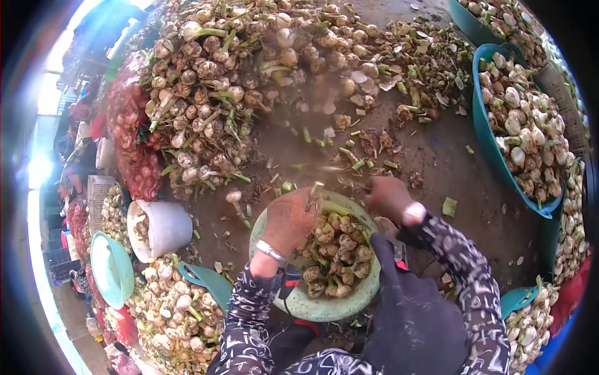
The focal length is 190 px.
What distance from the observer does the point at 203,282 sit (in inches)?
20.02

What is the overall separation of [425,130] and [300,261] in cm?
55.0

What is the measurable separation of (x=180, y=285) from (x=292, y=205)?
0.47 meters

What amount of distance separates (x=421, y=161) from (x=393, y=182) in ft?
0.64

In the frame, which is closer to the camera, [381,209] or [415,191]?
[381,209]

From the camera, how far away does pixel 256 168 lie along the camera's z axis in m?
0.62

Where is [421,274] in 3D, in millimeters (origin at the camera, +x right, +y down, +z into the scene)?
(362, 232, 484)

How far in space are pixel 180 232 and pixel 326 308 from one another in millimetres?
637

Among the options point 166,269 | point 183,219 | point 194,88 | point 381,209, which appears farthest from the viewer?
point 183,219

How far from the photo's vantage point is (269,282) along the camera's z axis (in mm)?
296

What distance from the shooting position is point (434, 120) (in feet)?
1.46

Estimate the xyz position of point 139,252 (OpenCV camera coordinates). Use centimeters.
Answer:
(-68.3, 22.1, 55.1)

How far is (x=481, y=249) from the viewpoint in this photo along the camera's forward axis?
1.351 feet

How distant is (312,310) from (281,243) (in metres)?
0.32

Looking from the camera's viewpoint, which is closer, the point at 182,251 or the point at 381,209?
the point at 381,209

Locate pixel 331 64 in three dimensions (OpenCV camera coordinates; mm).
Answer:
(75, -379, 444)

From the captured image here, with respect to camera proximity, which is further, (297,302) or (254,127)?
(254,127)

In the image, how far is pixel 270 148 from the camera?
0.60m

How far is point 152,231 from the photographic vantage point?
509mm

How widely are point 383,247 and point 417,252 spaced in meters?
0.26

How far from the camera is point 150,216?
52.1 centimetres

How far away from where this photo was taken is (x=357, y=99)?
1.657 ft

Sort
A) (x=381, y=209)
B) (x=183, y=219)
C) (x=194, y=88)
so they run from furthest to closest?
(x=183, y=219) > (x=194, y=88) > (x=381, y=209)
